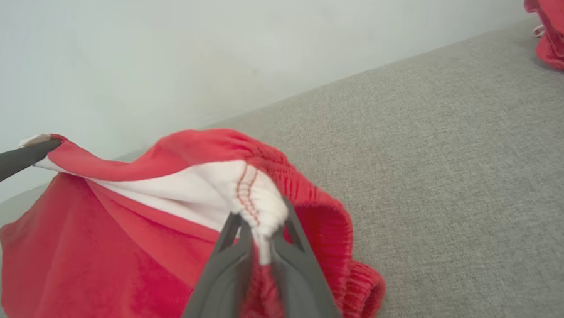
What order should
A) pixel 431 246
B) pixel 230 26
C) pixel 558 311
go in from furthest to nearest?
pixel 230 26, pixel 431 246, pixel 558 311

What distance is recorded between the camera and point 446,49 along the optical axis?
32.7cm

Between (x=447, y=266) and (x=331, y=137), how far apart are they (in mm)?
140

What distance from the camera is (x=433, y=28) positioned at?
18.49 inches

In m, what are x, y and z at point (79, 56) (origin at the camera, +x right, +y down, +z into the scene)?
(-0.339, -0.171, 0.521)

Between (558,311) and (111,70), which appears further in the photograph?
(111,70)

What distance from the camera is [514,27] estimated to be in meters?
0.314

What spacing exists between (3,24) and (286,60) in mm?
467

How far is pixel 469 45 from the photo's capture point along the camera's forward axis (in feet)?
1.032

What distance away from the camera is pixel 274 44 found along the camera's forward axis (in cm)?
49.6

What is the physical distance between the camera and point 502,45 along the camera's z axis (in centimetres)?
28.6

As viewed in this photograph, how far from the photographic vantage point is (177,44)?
0.502 metres

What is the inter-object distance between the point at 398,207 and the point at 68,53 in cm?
58.3

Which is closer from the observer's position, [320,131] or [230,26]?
[320,131]

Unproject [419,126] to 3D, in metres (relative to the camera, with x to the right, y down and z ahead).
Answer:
(0.099, -0.023, 0.227)

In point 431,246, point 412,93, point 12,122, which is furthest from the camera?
point 12,122

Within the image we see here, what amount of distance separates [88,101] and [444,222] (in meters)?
0.616

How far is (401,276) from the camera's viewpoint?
0.469ft

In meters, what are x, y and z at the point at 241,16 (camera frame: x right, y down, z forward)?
(-0.059, -0.208, 0.476)

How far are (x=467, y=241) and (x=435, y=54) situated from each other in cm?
24.3

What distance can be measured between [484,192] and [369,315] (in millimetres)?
93

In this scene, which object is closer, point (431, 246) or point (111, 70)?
point (431, 246)

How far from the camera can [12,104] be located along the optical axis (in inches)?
22.74
